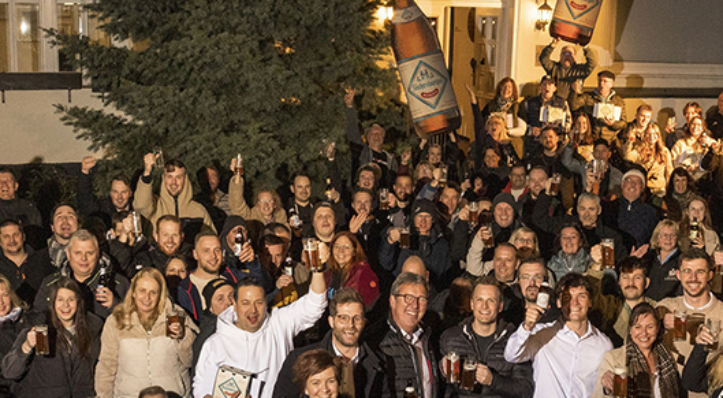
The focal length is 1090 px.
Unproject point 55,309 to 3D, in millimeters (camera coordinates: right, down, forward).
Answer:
(-1713, 622, 6162)

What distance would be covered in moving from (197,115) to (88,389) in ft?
16.8

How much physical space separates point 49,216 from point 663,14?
27.6 feet

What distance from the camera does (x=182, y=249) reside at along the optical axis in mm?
7605

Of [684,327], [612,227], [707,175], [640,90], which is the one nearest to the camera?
[684,327]

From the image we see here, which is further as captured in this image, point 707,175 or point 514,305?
point 707,175

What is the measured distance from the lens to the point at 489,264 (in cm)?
795

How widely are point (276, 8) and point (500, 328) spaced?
577 cm

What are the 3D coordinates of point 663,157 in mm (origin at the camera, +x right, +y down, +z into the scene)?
(3033, -411, 10848)

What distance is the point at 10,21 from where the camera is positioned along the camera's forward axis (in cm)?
1240

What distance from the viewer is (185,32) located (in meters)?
10.8

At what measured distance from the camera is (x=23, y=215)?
852 cm

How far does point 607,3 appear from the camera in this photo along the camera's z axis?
47.6 ft

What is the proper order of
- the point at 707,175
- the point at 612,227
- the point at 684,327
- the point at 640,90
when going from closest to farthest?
the point at 684,327 → the point at 612,227 → the point at 707,175 → the point at 640,90

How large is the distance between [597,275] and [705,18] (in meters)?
8.76

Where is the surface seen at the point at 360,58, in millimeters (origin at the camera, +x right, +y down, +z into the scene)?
(-10, -1469, 11419)

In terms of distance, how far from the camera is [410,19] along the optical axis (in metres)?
11.6

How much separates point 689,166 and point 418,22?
321 centimetres

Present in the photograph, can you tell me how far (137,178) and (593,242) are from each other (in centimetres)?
517

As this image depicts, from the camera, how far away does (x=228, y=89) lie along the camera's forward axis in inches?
430

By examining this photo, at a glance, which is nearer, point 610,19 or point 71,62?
point 71,62

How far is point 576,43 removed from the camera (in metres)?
12.8

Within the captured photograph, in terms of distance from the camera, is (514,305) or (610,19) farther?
(610,19)
